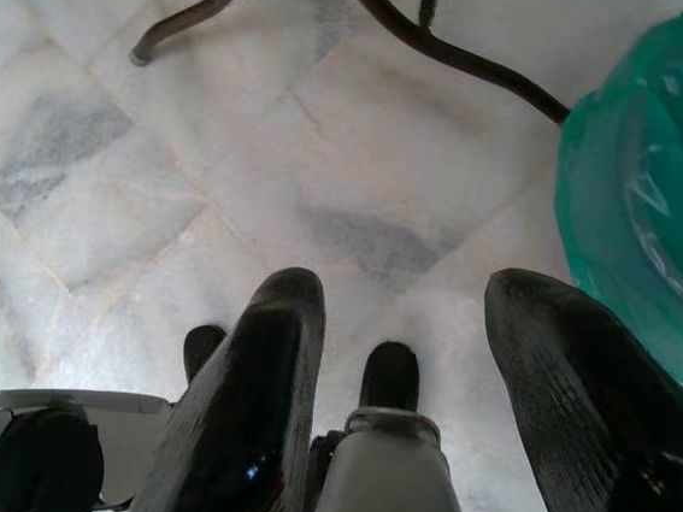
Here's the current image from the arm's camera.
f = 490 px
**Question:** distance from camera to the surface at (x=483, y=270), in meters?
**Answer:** 0.624 m

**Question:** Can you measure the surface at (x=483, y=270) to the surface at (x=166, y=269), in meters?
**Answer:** 0.432 m

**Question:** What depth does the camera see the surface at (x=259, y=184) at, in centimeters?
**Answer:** 67.7 cm

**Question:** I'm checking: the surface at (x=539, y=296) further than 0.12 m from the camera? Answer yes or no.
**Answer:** no

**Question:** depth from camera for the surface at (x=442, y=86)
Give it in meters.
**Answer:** 0.654 m

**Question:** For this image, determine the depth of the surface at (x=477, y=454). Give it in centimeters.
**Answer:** 60.1 cm

